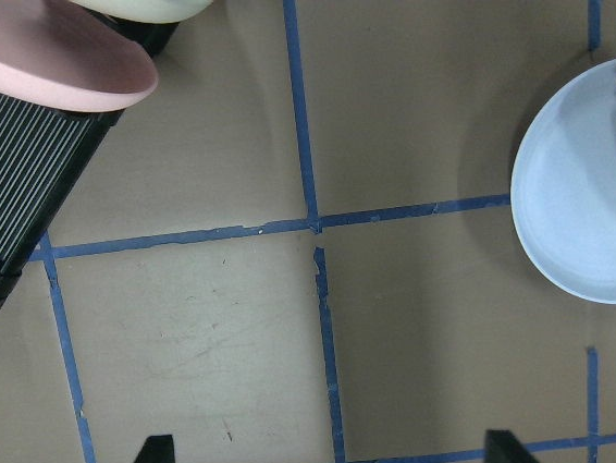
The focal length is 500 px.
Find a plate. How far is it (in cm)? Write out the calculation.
Location: (571, 171)
Edge pixels: (571, 82), (571, 292)
Apparent size = 292 - 82 = 210 px
Real size ~ 17.1 cm
Depth = focal length * real size / apparent size = 500 * 17.1 / 210 = 40.7 cm
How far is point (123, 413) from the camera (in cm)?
48.0
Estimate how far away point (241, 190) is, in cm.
43.8
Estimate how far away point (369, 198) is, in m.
0.439
